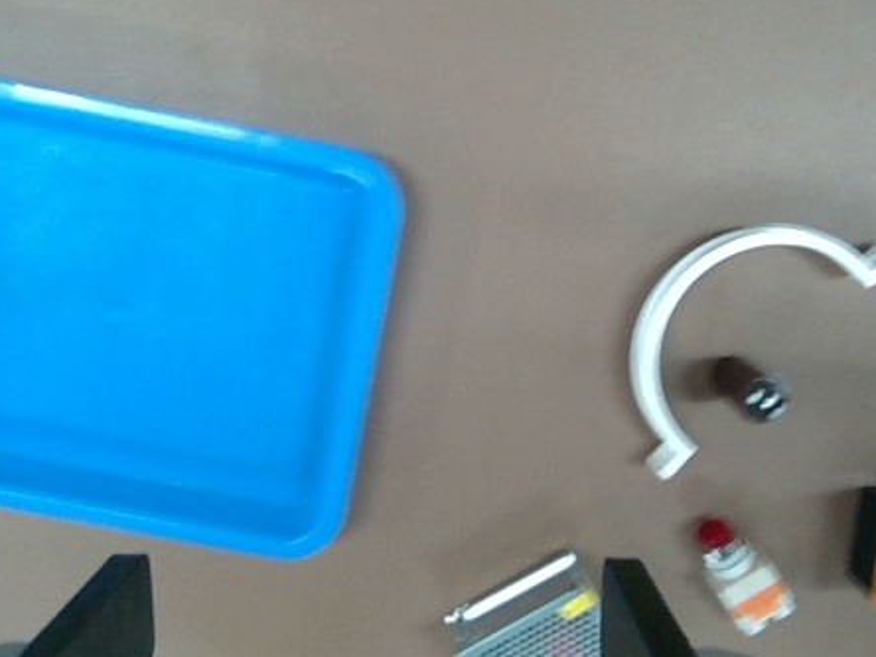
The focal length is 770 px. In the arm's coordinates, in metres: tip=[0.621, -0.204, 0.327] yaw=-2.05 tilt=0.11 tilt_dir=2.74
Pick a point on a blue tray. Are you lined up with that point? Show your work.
Blue tray: at (105, 310)
Spot straight below the gripper: (403, 308)
Gap right in the image: about -0.189 m
Gap up in the image: about 0.002 m
Image right, in the arm's axes = (cos(yaw), sin(yaw)) = (cos(-2.05), sin(-2.05)) = (-0.461, -0.887)
Image up, in the arm's axes = (-sin(yaw), cos(yaw)) = (0.887, -0.461)
Move = gap right * image right + gap up * image up = -0.189 * (-0.461, -0.887) + 0.002 * (0.887, -0.461) = (0.089, 0.167) m
New position = tip + move = (0.621, -0.204) + (0.089, 0.167) = (0.710, -0.037) m
Distance to move = sqrt(0.089^2 + 0.167^2) = 0.189 m
Lined up (within 0.02 m)? 0.189 >= 0.02, so no
